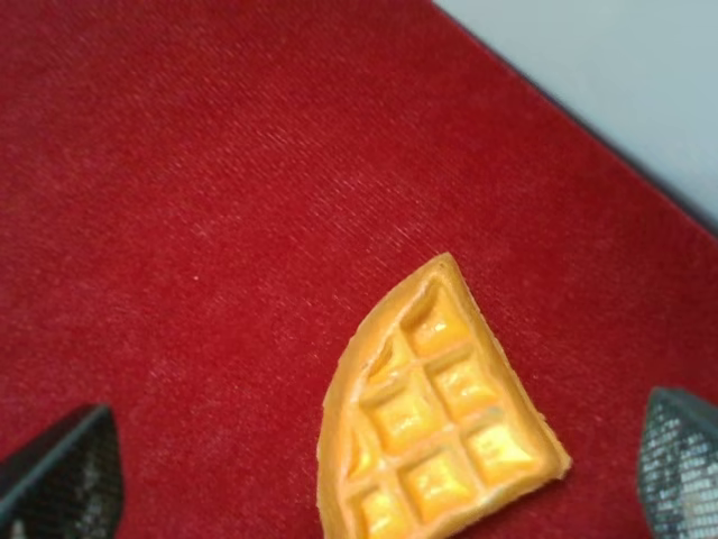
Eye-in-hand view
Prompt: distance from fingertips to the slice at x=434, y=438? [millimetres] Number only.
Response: 97

